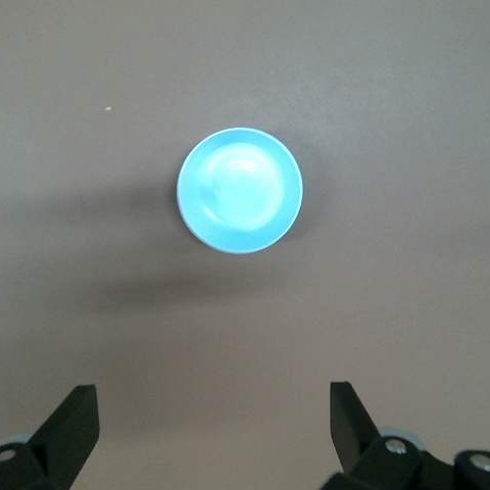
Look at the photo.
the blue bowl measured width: 127 mm.
